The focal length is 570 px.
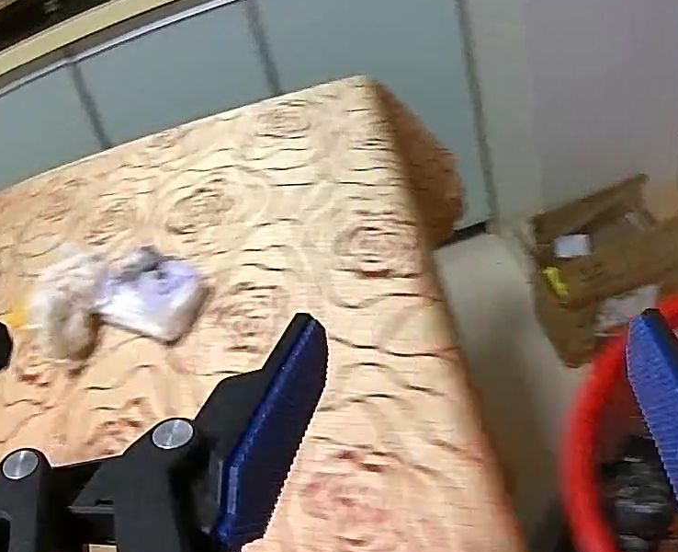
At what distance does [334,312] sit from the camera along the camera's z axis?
32.7cm

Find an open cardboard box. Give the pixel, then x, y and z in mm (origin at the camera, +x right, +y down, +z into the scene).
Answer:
(621, 251), at (466, -32, 858)

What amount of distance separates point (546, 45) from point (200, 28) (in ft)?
1.97

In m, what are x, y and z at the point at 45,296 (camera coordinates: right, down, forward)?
(-0.197, 0.021, 0.341)

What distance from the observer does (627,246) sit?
0.86 meters

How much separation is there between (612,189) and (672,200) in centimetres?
12.0

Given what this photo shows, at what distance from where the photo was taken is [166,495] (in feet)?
0.24

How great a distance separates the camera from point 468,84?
106.3 cm

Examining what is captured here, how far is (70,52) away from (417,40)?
26.38 inches

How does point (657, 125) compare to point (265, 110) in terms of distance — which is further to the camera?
point (657, 125)

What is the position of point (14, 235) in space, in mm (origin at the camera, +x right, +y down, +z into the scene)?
(-348, -25, 527)

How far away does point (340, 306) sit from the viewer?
32.8 cm

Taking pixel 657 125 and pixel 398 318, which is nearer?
pixel 398 318

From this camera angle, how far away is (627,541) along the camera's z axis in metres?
0.23

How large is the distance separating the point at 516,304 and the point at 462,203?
49.9 centimetres

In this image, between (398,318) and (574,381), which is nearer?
(398,318)

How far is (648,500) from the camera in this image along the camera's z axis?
0.23 m

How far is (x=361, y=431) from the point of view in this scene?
0.26 metres
